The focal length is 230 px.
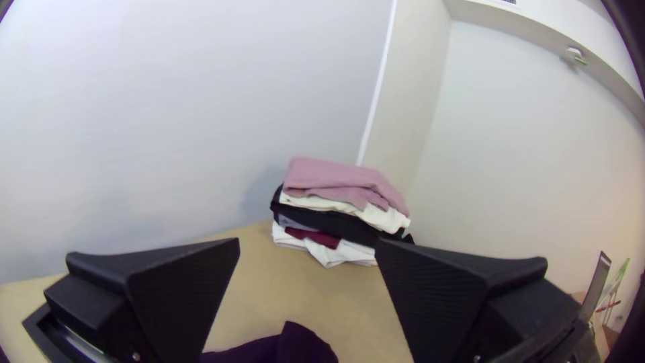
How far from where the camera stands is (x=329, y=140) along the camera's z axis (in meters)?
0.87

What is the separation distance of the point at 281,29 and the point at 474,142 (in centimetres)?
150.1

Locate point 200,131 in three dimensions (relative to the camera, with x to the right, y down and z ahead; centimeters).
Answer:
(-26.3, -13.6, 52.4)

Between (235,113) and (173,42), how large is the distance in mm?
255

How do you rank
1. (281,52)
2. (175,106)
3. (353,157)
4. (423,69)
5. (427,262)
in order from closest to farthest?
1. (427,262)
2. (175,106)
3. (281,52)
4. (353,157)
5. (423,69)

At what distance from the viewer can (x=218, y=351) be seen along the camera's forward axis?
302 millimetres

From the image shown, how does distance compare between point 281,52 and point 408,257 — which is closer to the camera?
point 408,257

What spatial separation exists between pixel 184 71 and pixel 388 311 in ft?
2.32

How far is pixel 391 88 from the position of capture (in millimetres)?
980

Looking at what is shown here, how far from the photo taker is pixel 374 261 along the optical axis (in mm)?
567

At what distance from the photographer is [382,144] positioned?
1.14 metres

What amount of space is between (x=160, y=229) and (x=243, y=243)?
0.24 metres

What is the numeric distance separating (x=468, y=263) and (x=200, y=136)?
1.929 feet

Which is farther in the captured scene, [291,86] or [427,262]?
[291,86]

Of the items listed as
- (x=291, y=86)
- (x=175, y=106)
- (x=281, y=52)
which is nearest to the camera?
(x=175, y=106)

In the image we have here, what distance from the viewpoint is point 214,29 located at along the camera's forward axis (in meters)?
0.41

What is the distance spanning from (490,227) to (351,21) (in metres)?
1.58

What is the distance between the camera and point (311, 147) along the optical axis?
2.690ft

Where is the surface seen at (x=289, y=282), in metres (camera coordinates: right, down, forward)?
(-0.037, 0.217, 0.489)

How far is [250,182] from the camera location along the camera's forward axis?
70.5 centimetres

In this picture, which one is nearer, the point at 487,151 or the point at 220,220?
the point at 220,220

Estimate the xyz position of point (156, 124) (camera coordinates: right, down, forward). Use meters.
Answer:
(-0.341, -0.141, 0.435)

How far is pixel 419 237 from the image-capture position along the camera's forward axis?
5.974 feet
